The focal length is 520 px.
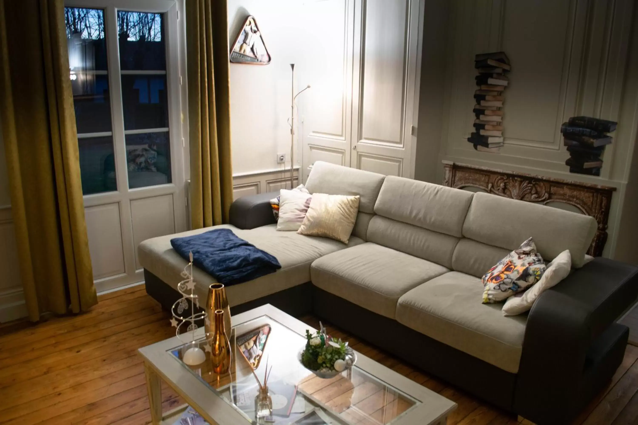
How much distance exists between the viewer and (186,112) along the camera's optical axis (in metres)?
4.03

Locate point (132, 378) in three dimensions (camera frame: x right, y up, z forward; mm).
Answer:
(-1011, -898, 2809)

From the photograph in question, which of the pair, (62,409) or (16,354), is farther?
(16,354)

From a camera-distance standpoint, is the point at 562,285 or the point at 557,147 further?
the point at 557,147

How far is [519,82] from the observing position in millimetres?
3771

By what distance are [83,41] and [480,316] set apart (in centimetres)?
303

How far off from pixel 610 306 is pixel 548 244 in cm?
48

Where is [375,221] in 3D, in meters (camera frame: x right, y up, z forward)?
(0.40, -0.07, 3.74)

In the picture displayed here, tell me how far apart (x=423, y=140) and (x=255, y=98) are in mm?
1481

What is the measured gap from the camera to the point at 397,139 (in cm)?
423

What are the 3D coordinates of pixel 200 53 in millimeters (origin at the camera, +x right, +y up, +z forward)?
(-875, 1174, 3832)

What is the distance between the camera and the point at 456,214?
328 cm

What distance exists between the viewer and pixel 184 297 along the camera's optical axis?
2193 millimetres

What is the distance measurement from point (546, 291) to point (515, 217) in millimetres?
619

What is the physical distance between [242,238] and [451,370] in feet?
5.42

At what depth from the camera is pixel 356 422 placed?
75.7 inches

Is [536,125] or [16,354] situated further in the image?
[536,125]

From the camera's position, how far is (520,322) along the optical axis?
8.21 feet

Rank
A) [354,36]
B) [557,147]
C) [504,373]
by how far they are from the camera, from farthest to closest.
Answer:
[354,36]
[557,147]
[504,373]

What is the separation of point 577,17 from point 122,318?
3.59 metres

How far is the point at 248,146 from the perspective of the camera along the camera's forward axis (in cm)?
454

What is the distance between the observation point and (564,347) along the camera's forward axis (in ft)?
7.39

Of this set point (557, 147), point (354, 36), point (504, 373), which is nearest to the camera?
point (504, 373)
